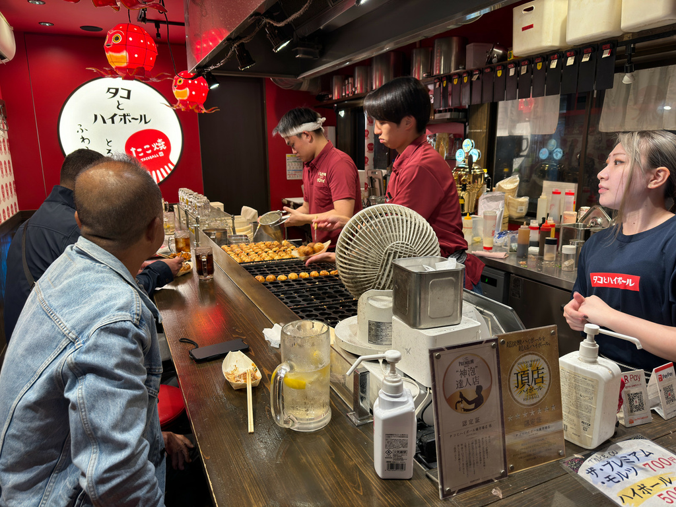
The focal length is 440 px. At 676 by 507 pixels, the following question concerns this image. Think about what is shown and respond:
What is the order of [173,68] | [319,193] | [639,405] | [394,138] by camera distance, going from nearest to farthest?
[639,405] → [394,138] → [319,193] → [173,68]

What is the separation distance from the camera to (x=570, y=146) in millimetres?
3598

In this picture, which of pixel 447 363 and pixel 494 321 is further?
pixel 494 321

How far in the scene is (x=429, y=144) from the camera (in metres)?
2.23

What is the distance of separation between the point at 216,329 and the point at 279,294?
45cm

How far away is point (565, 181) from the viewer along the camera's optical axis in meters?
3.64

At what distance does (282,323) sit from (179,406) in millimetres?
551

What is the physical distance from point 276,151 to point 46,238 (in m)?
5.53

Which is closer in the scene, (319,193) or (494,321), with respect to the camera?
(494,321)

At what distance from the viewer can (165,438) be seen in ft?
4.77

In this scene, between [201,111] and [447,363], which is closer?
[447,363]

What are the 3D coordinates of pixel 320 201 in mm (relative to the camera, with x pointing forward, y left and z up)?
(3518, 139, 416)

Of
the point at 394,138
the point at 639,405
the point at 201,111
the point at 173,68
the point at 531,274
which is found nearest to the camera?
the point at 639,405

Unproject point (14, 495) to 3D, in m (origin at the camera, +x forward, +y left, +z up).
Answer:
(0.92, 0.67, -0.50)

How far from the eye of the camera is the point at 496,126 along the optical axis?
13.8ft

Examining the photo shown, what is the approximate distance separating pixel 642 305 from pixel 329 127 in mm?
6471

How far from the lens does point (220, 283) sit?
2.25 metres

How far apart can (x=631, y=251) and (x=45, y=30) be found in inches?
269

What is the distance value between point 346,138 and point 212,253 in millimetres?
5185

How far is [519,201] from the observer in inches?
152

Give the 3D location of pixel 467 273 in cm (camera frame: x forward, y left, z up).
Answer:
(219, -64, -10)

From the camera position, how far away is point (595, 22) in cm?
260

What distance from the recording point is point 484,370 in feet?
2.70
